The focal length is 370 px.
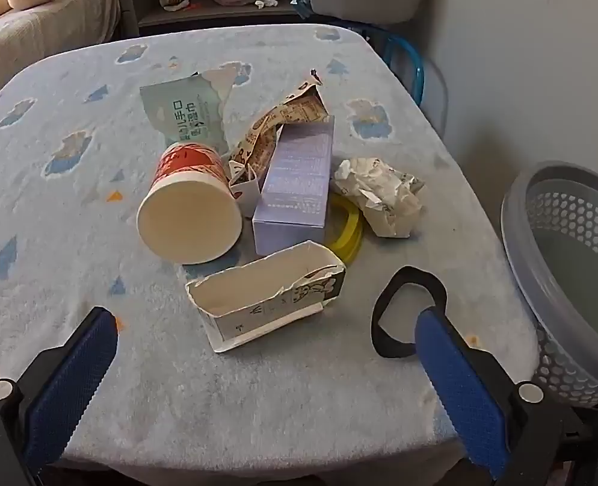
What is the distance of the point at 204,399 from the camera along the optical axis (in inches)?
7.91

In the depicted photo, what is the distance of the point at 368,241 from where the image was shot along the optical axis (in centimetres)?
28.4

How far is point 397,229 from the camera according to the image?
10.72 inches

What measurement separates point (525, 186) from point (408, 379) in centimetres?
20.9

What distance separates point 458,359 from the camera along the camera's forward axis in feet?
0.30

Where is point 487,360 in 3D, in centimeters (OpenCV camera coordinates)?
(5.0, 3.2, 8.6)

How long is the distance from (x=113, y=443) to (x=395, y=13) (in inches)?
44.13

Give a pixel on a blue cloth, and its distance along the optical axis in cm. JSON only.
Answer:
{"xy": [24, 217], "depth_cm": 28.7}

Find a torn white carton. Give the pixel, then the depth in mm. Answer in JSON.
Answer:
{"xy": [271, 301], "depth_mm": 201}

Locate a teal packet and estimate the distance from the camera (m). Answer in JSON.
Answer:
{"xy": [183, 111], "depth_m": 0.257}

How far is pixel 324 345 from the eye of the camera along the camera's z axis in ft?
0.75

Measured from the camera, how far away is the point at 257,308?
20.1 centimetres

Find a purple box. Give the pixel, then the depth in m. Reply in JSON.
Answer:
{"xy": [295, 183], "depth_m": 0.247}

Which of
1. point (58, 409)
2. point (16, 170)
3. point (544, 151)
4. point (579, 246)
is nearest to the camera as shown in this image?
point (58, 409)

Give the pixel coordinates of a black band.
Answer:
(406, 310)

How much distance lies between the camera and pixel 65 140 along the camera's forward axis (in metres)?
0.37

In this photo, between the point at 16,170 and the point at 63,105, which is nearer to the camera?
the point at 16,170

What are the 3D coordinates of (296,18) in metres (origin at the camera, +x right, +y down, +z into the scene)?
(0.005, -0.813, 1.172)

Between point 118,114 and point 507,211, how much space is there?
0.44 metres

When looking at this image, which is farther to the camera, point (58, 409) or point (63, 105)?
point (63, 105)

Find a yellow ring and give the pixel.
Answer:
[349,229]

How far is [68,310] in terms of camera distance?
0.756ft

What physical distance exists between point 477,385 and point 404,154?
31.2cm
